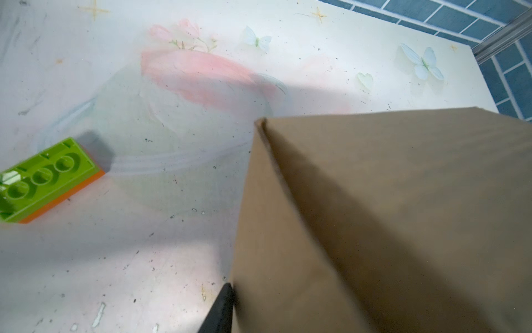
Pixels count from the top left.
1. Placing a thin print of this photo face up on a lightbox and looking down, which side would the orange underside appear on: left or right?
left
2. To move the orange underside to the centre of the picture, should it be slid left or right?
right
